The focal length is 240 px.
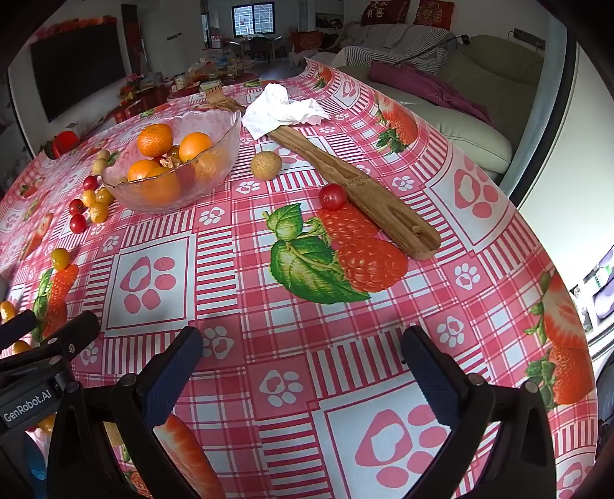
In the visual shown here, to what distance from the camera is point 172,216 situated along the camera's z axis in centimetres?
16.6

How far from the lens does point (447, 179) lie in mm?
151

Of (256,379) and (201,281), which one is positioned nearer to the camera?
(256,379)

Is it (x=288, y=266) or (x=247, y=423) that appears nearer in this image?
(x=247, y=423)

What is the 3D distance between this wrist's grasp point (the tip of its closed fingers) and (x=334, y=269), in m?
0.04

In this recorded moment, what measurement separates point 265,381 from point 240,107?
0.36 meters

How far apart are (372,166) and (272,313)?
0.519ft

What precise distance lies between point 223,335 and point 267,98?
24.3 cm

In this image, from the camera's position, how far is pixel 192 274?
0.440ft

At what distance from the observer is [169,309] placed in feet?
0.40

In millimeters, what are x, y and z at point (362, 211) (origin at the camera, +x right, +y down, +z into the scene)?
(45, -37, 164)

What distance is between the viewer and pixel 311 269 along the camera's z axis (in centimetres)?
13.6

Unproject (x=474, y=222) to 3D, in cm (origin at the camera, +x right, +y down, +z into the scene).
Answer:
(12.2, -2.8, 13.2)

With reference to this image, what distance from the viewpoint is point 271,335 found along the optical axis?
0.373ft

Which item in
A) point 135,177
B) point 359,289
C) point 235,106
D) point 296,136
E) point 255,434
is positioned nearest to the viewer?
point 255,434

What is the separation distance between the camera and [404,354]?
0.335 feet

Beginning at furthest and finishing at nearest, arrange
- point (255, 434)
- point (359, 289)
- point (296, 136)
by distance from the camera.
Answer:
point (296, 136), point (359, 289), point (255, 434)

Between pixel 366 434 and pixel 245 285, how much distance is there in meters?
0.10

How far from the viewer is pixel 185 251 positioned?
5.70 inches

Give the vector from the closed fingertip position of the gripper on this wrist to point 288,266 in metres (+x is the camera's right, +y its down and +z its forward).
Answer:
(-0.009, -0.034, 0.008)

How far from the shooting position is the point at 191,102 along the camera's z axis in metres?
0.38

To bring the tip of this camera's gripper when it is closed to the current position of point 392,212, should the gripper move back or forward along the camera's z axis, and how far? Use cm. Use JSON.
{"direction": "forward", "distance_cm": 2.0}

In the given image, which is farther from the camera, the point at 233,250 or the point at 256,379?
the point at 233,250

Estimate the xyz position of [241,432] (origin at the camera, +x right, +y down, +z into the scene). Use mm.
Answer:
(-27, 78, 85)

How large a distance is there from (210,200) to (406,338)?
16.6 centimetres

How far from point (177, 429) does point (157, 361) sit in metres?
0.04

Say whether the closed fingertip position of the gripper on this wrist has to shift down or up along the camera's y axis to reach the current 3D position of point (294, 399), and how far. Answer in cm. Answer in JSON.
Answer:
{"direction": "down", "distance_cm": 2.7}
